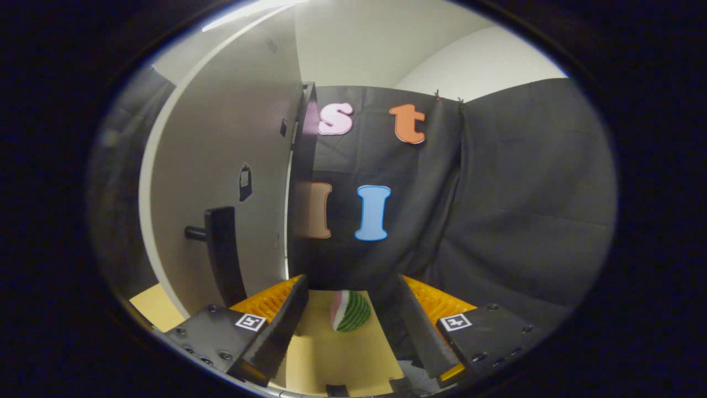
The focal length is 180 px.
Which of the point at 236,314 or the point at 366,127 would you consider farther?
the point at 366,127

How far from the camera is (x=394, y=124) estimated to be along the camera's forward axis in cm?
81.4

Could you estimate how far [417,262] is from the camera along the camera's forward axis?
0.922 m

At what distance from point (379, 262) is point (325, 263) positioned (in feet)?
0.948

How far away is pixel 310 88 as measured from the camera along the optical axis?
14.63 inches

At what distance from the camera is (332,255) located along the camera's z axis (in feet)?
2.991

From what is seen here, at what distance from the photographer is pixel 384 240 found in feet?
2.926

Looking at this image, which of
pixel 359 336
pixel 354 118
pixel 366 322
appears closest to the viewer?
pixel 359 336

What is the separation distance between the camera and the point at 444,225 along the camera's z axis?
2.877ft

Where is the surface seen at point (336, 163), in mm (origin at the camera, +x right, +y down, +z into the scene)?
(-104, -239, 853)

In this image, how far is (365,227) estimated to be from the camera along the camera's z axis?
34.71 inches

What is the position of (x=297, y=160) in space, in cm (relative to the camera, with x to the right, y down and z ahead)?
(-14.5, -12.5, 40.5)

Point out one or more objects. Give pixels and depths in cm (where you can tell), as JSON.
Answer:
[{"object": "black cloth wall", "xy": [497, 221], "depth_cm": 58.3}, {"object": "dark vertical handle", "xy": [223, 255]}, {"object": "tan table", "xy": [342, 359]}]

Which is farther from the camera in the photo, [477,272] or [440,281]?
[440,281]

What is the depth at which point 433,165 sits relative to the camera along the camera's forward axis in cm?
82.0

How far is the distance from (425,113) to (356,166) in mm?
508

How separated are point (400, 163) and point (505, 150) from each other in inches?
20.50

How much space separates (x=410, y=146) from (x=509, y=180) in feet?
1.675
